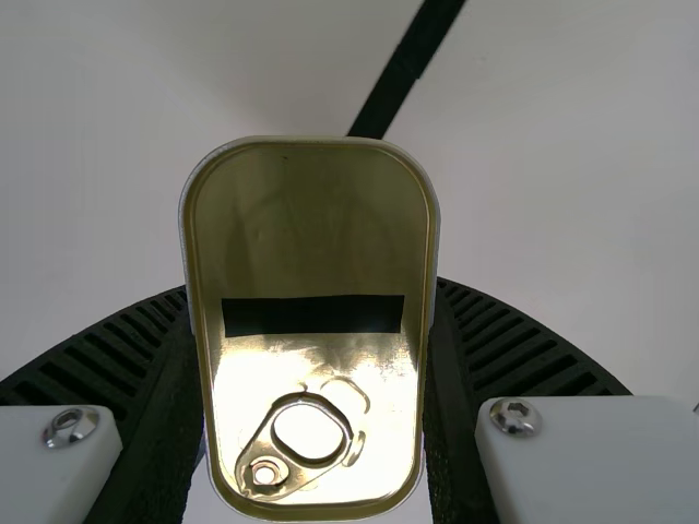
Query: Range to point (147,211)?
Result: about 227 millimeters
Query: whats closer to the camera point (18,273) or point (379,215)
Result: point (379,215)
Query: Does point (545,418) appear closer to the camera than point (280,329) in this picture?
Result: yes
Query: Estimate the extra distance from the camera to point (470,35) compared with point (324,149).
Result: about 141 millimeters
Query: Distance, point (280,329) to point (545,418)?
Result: about 56 millimeters
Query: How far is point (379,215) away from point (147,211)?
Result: about 178 millimeters
